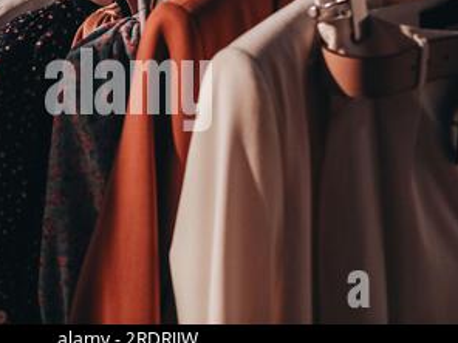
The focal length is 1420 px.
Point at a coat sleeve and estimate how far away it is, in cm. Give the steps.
Location: (229, 203)
Opposite edges: (220, 323), (239, 51)
Size in pixels = sqrt((239 - 220)^2 + (323 - 51)^2) = 273 px
Physical size ≈ 25.0 cm
Distance from the camera = focal length * physical size / size in pixels = 1420 * 25.0 / 273 = 130.0 cm
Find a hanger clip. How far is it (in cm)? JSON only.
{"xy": [345, 0], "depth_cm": 134.0}
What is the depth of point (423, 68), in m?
1.351
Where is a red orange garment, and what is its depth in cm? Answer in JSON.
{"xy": [164, 138], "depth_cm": 142.5}
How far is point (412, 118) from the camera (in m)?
1.385
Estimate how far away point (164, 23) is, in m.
1.371
